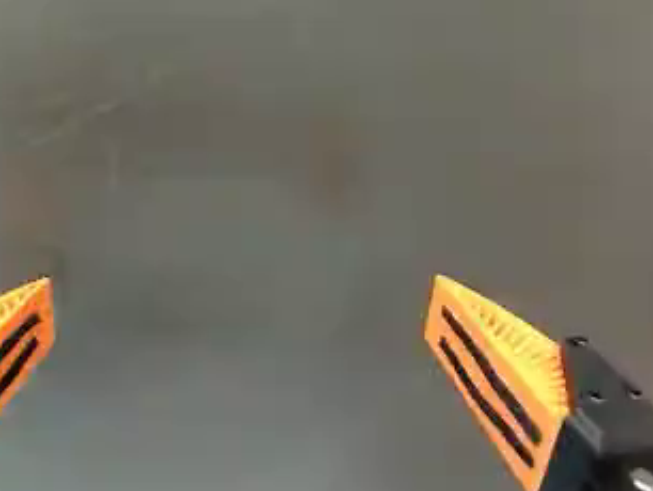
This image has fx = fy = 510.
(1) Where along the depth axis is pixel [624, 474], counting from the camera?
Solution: It's about 12 cm away.
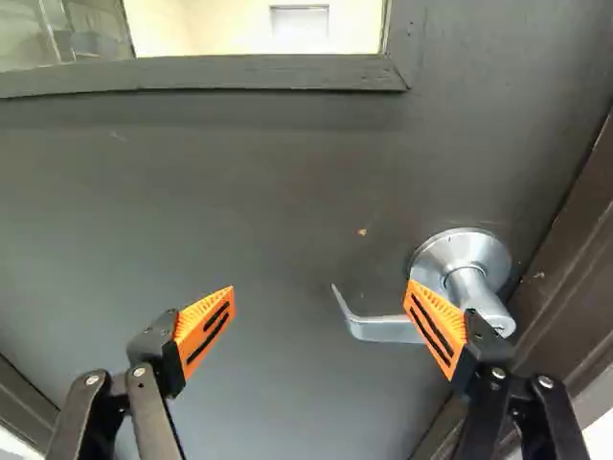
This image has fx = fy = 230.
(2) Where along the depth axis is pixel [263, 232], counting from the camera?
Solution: It's about 23 cm away.
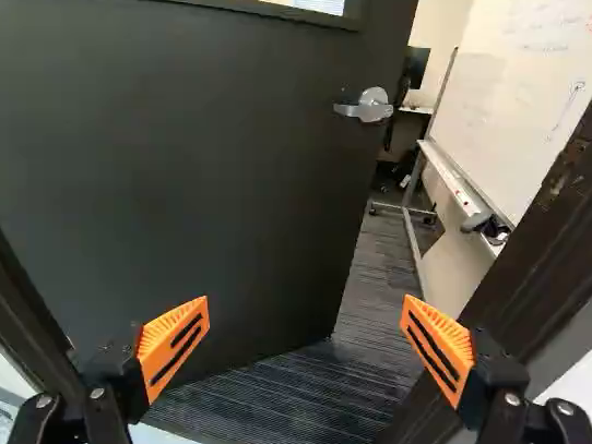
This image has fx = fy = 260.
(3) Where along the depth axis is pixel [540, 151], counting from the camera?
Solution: It's about 81 cm away.
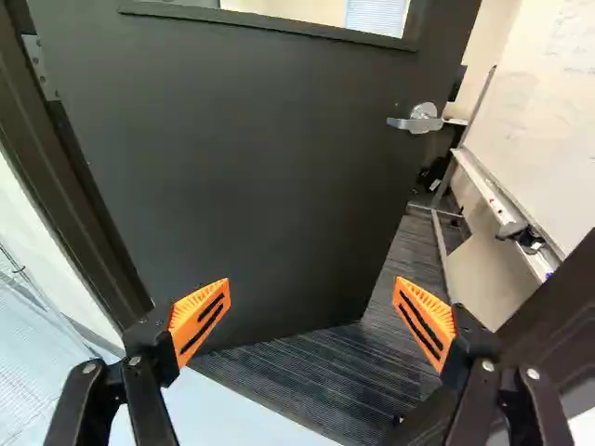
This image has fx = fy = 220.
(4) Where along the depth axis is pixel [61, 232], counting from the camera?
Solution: It's about 52 cm away.
